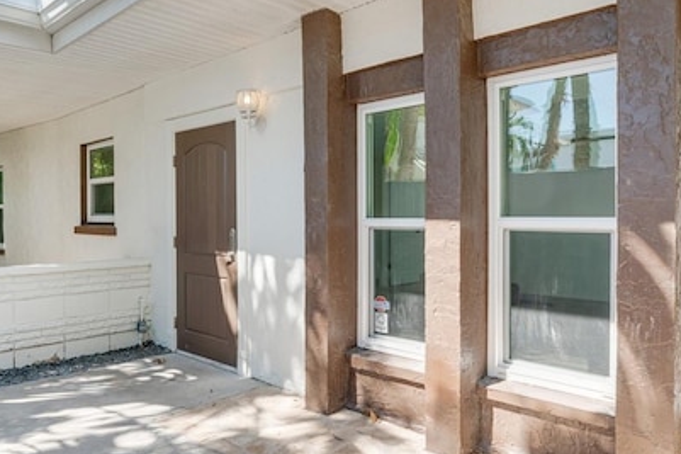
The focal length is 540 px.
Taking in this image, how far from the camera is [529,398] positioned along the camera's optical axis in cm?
281

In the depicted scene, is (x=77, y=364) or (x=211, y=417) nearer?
(x=211, y=417)

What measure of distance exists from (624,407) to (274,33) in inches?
124

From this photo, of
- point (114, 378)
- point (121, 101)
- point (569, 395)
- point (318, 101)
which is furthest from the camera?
point (121, 101)

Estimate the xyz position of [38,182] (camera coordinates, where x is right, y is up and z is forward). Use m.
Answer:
(-4.22, 0.62, 7.30)

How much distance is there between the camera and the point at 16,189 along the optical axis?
25.6 ft

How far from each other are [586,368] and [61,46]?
4.21 metres

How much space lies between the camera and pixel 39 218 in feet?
23.9

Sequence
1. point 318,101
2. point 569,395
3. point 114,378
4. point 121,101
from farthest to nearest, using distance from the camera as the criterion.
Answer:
point 121,101 → point 114,378 → point 318,101 → point 569,395

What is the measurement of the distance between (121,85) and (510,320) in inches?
171

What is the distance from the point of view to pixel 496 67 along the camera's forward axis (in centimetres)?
289

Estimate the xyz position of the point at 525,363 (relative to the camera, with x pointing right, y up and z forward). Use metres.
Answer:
(0.98, -0.72, 3.04)

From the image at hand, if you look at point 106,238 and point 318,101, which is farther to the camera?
point 106,238

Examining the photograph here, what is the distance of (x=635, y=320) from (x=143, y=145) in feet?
15.2

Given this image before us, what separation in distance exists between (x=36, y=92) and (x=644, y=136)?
18.5 ft

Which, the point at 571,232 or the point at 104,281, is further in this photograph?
the point at 104,281

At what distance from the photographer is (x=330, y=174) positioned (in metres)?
3.53

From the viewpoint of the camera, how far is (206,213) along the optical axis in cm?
473

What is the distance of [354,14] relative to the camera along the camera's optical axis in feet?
11.5

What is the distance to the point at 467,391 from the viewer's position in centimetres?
298

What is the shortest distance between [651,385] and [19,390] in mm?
4102

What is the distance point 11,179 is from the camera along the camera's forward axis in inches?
312

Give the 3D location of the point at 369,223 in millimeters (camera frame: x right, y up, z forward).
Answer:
(185, 29, 3663)
